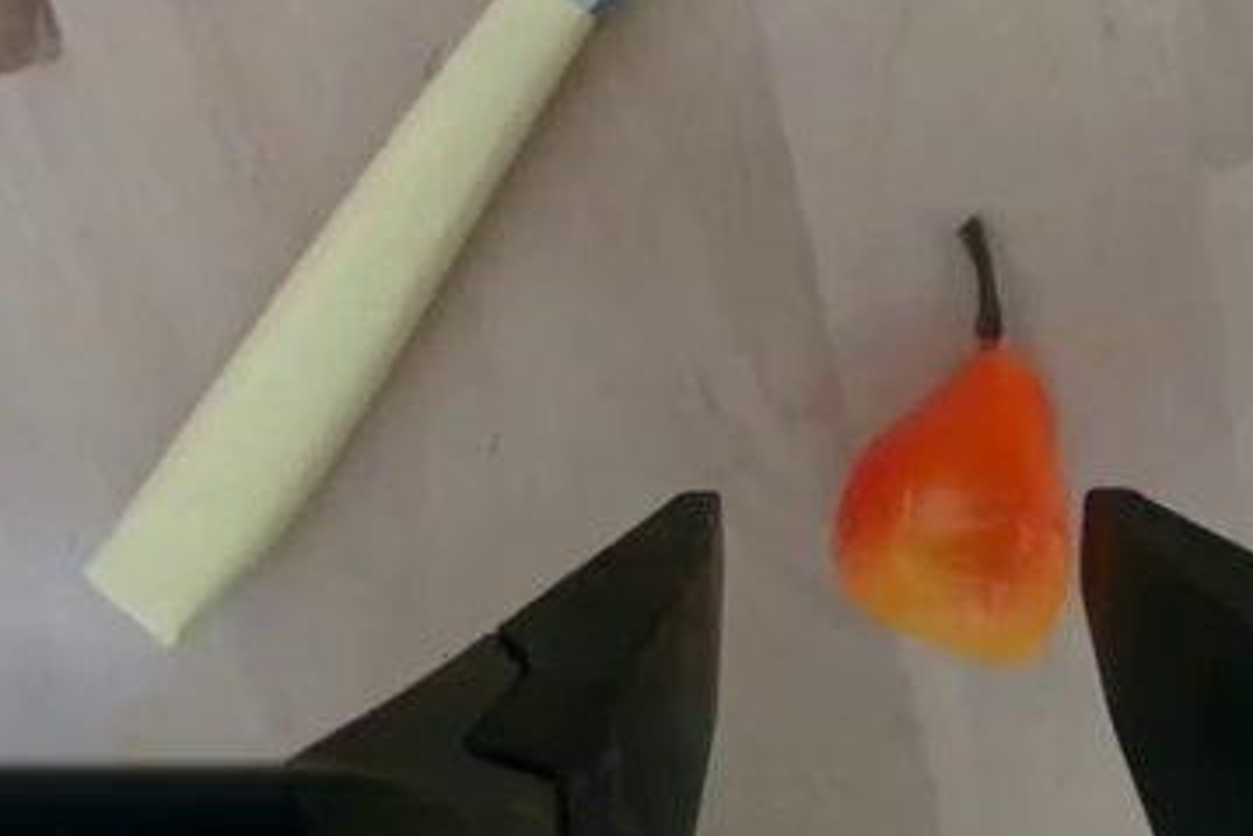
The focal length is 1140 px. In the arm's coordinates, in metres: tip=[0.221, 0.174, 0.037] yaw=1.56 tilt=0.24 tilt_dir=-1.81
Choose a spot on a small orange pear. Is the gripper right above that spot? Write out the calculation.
Small orange pear: pixel (950, 508)
Spot straight below the gripper: (923, 454)
Error right in the picture ≈ 0.004 m
Error up in the picture ≈ -0.005 m
Picture right, in the arm's axes = (cos(yaw), sin(yaw)) = (cos(1.56), sin(1.56)) = (0.011, 1.000)
Picture up, in the arm's axes = (-sin(yaw), cos(yaw)) = (-1.000, 0.011)
Move = error right * picture right + error up * picture up = 0.004 * (0.011, 1.000) + (-0.005) * (-1.000, 0.011) = (0.005, 0.004) m
New position = tip + move = (0.221, 0.174) + (0.005, 0.004) = (0.226, 0.178) m
Length of the move = sqrt(0.005^2 + 0.004^2) = 0.006 m
Lined up (within 0.02 m)? 0.006 < 0.02, so yes
